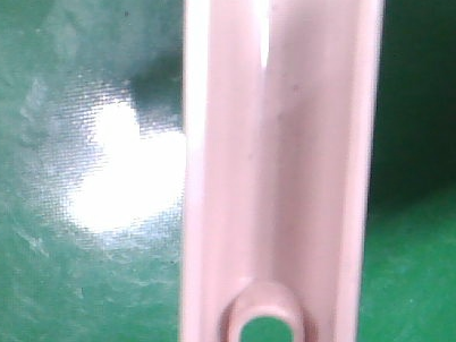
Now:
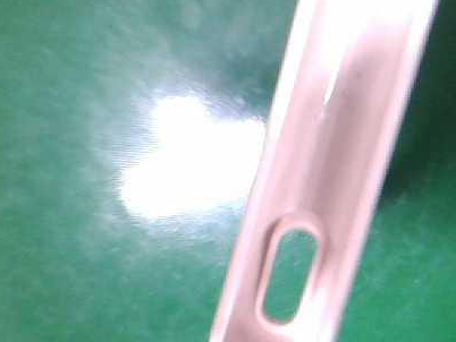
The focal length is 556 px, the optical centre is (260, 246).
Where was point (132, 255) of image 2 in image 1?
[66, 339]
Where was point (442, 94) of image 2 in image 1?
[399, 78]
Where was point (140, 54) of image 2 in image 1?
[10, 102]
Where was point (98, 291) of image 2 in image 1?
out of view
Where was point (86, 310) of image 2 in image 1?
out of view
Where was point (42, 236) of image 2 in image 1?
out of view
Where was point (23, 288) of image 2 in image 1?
out of view
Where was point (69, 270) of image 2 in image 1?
out of view
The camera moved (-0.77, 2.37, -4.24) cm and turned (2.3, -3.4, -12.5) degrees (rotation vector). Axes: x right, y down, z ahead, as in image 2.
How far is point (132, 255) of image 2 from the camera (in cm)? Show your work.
Match in image 1: (66, 339)
Lens distortion: small
Without the rotation = (66, 339) rotated by (-2.3, 3.4, 12.5) degrees = (83, 320)
Disparity in y = 320 − 255 = 65 px
Pixels from centre = 320 − 246 = 74 px
Depth = (focal length × move down − pixels from centre × move ahead) ÷ disparity = (556 × 2.37 − 74 × (-4.24)) ÷ 65 = (1317.72 − (-313.76)) ÷ 65 = 1631.48 ÷ 65 = 25.1 cm
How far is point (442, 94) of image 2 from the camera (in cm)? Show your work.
Match in image 1: (399, 78)
Lens distortion: small
Without the rotation = (399, 78) rotated by (-2.3, 3.4, 12.5) degrees = (464, 137)
Disparity in y = 137 − 94 = 43 px
Pixels from centre = 137 − 246 = -109 px
Depth = (focal length × move down − pixels from centre × move ahead) ÷ disparity = (556 × 2.37 − (-109) × (-4.24)) ÷ 43 = (1317.72 − 462.16) ÷ 43 = 855.56 ÷ 43 = 19.9 cm
